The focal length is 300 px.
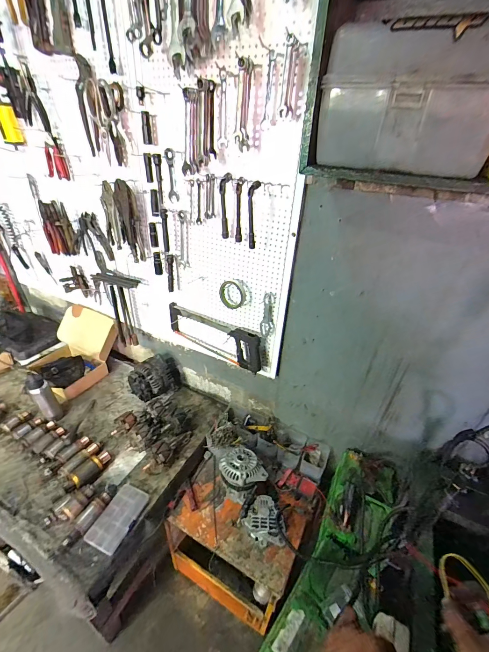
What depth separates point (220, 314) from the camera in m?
1.064

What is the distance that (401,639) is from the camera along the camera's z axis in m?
0.550

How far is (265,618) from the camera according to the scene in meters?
1.022

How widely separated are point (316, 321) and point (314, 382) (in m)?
0.249

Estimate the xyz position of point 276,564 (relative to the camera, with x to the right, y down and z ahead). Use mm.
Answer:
(94, 711, 883)

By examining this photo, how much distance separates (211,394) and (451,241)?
106.5cm

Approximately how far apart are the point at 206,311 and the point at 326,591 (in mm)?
864

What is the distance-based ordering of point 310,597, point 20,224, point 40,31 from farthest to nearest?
point 20,224 → point 40,31 → point 310,597

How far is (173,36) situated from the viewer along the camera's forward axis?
0.692m

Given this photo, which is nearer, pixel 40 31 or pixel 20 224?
pixel 40 31

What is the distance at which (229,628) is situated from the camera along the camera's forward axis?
1.106 metres

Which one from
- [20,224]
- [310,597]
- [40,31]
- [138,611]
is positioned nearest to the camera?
[310,597]

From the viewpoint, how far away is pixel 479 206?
63.3 cm

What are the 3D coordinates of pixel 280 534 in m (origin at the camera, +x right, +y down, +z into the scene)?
(0.106, 0.620, 0.880)

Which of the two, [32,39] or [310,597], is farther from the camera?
[32,39]

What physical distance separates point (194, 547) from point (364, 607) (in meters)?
0.670

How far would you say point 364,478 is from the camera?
3.217ft

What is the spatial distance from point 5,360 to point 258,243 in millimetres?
1360

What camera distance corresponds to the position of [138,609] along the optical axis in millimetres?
1103

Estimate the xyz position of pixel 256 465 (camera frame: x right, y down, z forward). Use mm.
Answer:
(43, 480, 1019)

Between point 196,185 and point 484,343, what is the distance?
84.3cm

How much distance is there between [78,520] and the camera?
85.7 centimetres

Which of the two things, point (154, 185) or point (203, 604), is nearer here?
point (154, 185)
